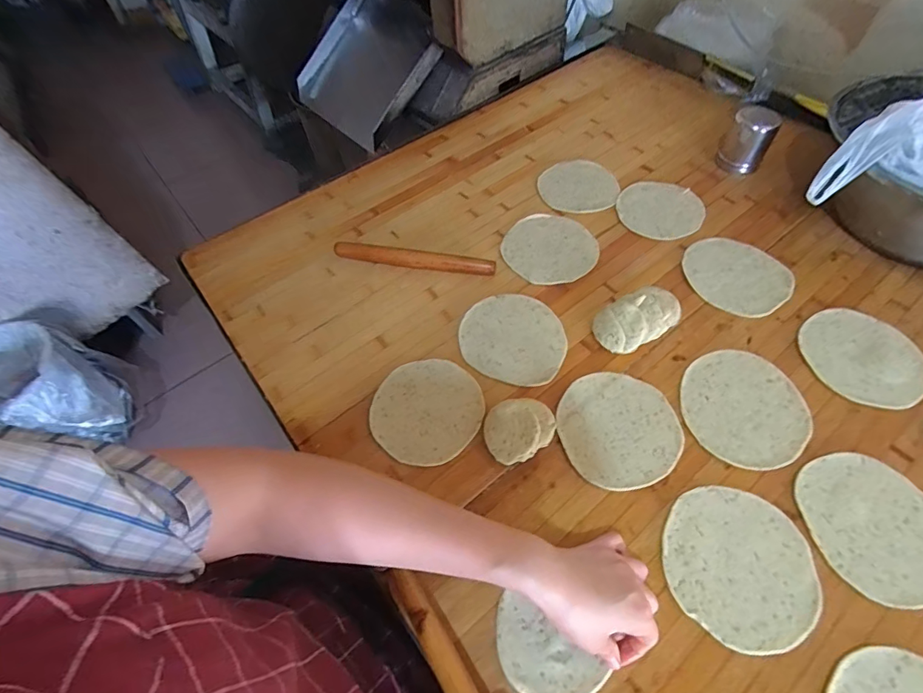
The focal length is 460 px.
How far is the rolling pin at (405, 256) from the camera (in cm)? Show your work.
Edge pixels: (333, 249), (496, 269)
Actual size ≈ 23.7 cm
Size in the image = √((496 − 333)² + (269 − 249)²) = 164 px
Distance from the camera = focal length × actual size ÷ size in the image = 460 × 23.7 ÷ 164 = 66.5 cm
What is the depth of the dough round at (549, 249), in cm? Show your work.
Edge pixels: (500, 249), (599, 249)
Actual size ≈ 14.5 cm
Size in the image = 599 − 500 = 99 px
Distance from the camera = focal length × actual size ÷ size in the image = 460 × 14.5 ÷ 99 = 67.4 cm
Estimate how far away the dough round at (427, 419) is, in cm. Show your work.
Edge pixels: (369, 412), (485, 412)
Actual size ≈ 13.6 cm
Size in the image = 485 − 369 = 116 px
Distance from the camera = focal length × actual size ÷ size in the image = 460 × 13.6 ÷ 116 = 53.9 cm
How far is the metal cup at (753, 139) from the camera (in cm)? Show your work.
Edge pixels: (765, 107), (728, 171)
Actual size ≈ 11.9 cm
Size in the image = √((765 − 728)² + (171 − 107)²) = 74 px
Distance from the camera = focal length × actual size ÷ size in the image = 460 × 11.9 ÷ 74 = 74.0 cm
